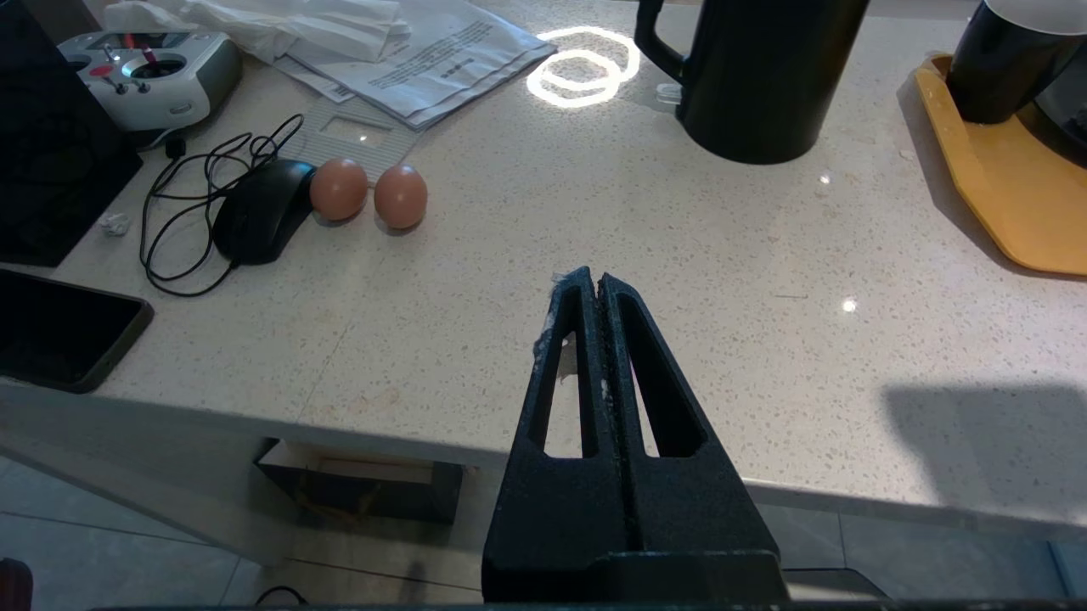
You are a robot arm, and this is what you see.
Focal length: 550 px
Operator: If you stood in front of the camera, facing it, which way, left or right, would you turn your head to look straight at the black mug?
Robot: Left
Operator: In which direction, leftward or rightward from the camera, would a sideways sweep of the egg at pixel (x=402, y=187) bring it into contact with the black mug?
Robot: Rightward
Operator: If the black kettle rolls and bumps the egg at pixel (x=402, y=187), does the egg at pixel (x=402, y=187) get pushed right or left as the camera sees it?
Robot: Left
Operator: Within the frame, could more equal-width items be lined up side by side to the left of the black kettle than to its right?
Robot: Yes
